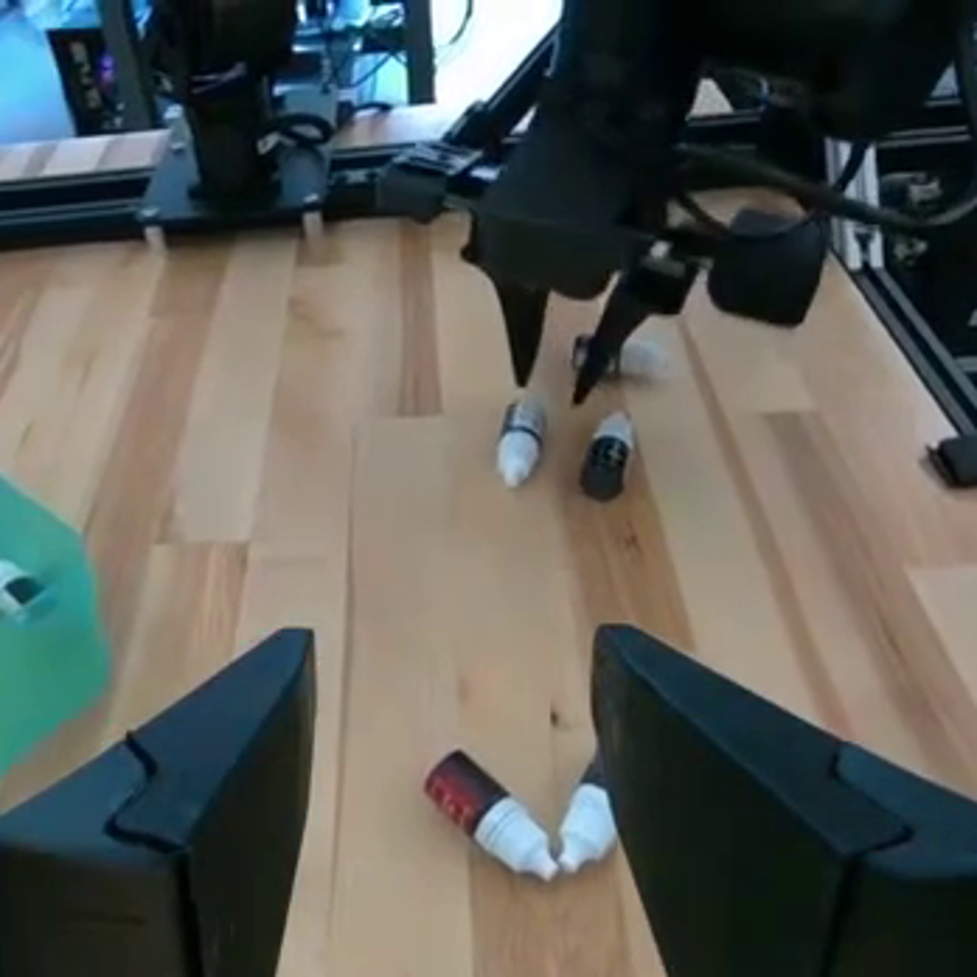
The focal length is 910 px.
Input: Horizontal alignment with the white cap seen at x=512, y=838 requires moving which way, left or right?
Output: right
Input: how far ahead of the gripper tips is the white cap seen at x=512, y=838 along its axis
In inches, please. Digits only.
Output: 5.1
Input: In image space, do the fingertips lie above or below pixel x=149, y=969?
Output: above
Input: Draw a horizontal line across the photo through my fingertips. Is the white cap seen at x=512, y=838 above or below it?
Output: below
